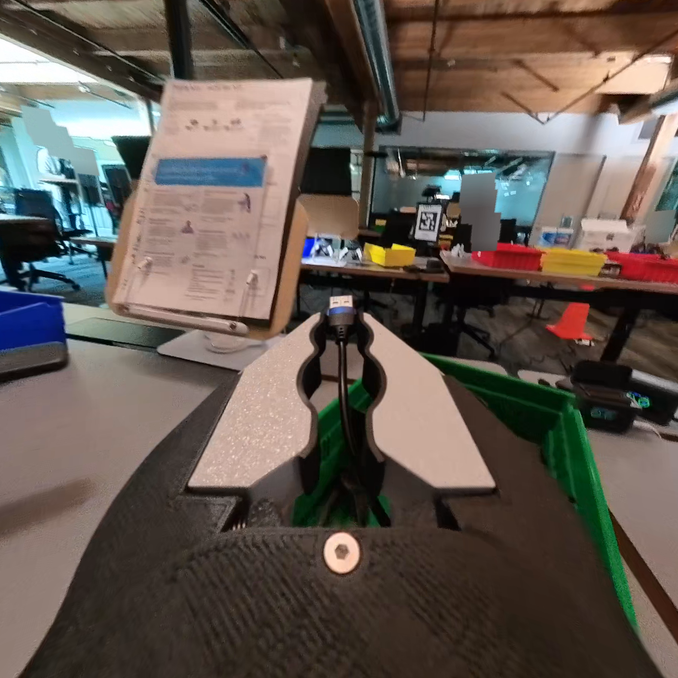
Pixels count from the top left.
[INFO] the green bin at (527, 419) camera distance: 35.7 cm.
[INFO] measured depth of the point at (98, 22): 473.3 cm.
[INFO] depth excess of the point at (6, 264) over the point at (633, 590): 244.9 cm.
[INFO] depth of the point at (217, 436): 7.4 cm.
[INFO] farther item, the point at (388, 264) vs the point at (39, 590): The point at (388, 264).
